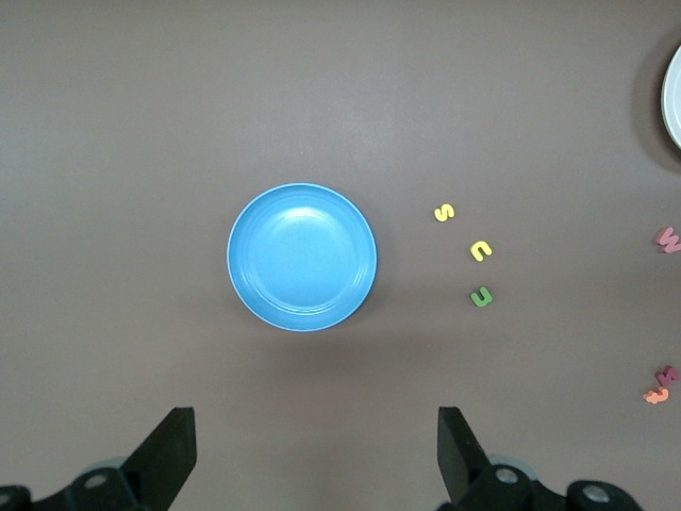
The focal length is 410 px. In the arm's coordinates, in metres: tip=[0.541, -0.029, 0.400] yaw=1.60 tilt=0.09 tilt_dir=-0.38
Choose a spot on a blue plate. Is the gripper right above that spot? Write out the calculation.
Blue plate: at (301, 247)
Where the gripper would land: (347, 255)
Gap right in the picture ≈ -0.062 m
Gap up in the picture ≈ 0.012 m
Picture right, in the arm's axes = (cos(yaw), sin(yaw)) = (cos(1.60), sin(1.60)) = (-0.029, 1.000)
Picture up, in the arm's axes = (-sin(yaw), cos(yaw)) = (-1.000, -0.029)
Move = gap right × picture right + gap up × picture up = -0.062 × (-0.029, 1.000) + 0.012 × (-1.000, -0.029) = (-0.010, -0.062) m
Target = tip + move = (0.541, -0.029) + (-0.010, -0.062) = (0.531, -0.091) m
Length of the move = √((-0.010)² + (-0.062)²) = 0.063 m
Lined up (within 0.02 m)? 0.063 ≥ 0.02, so no
